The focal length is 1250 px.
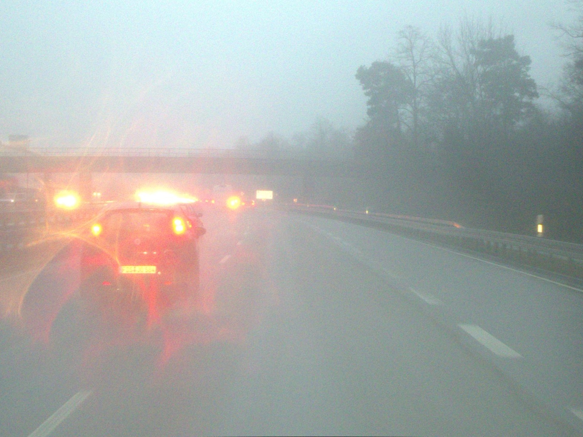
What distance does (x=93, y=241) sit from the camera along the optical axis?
1629 cm

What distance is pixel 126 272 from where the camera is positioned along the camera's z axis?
16305 millimetres

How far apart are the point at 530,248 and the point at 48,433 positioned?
23671 mm

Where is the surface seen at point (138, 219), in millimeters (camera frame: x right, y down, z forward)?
(-2016, 15, 16446)

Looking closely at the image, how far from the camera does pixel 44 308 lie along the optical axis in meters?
16.2

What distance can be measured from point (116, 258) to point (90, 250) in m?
0.37

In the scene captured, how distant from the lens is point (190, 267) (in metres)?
16.4

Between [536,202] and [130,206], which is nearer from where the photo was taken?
[130,206]

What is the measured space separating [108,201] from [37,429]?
26.7 feet

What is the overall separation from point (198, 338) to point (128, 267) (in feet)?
4.29

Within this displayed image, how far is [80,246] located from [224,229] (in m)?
1.88

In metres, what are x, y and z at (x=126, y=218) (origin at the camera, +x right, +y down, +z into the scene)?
(-2.16, 0.00, 16.37)

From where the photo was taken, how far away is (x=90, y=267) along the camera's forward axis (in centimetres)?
1618

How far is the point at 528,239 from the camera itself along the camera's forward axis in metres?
30.5

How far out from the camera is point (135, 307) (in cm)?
1626

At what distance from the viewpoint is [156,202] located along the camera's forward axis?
1641cm

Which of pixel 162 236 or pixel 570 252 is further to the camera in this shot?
pixel 570 252

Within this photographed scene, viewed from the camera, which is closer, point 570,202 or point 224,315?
point 224,315

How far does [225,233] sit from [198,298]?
931 millimetres

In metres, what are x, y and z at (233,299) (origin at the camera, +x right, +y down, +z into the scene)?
(-0.77, 1.05, 16.42)

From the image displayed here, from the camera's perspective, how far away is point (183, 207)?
54.6ft
